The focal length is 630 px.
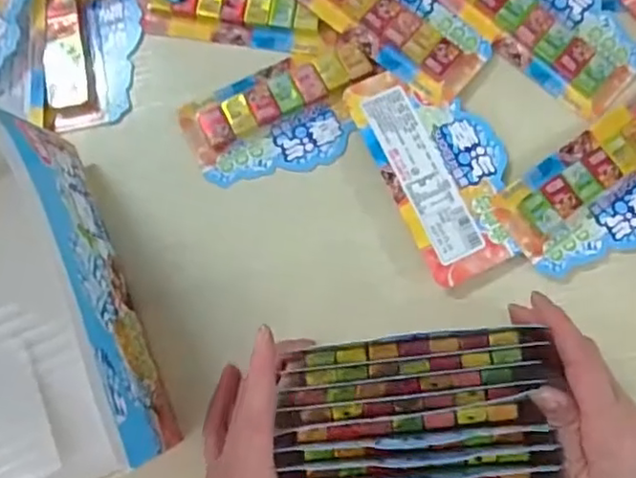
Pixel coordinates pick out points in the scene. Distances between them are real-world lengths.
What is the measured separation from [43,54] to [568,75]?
353 millimetres

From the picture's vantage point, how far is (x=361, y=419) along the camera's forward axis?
0.339 metres

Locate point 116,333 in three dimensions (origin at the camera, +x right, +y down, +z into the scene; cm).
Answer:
(-10.9, 5.1, 35.0)

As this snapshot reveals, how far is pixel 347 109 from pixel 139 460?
241 millimetres

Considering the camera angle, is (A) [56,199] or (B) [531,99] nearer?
(A) [56,199]

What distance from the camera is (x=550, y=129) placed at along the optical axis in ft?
1.322

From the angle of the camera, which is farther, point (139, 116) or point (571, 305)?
point (139, 116)

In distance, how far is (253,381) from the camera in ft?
1.026

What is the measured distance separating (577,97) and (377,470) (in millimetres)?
269

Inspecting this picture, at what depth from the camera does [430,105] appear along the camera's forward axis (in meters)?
0.408

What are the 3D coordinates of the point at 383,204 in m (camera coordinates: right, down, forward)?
(0.042, -0.022, 0.398)

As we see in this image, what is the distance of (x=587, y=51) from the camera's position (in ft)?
1.316

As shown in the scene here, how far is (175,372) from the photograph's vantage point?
0.400 m

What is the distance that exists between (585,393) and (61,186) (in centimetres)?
30.0

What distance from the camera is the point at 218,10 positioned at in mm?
438

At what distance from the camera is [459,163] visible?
398mm

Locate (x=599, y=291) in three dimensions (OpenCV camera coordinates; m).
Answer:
(0.178, 0.033, 0.385)

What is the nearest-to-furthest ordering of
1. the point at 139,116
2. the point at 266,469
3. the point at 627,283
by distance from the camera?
the point at 266,469, the point at 627,283, the point at 139,116

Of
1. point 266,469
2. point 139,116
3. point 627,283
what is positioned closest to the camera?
point 266,469

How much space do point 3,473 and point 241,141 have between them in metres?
0.257

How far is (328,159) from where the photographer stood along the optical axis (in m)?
0.416

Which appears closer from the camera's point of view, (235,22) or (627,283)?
(627,283)
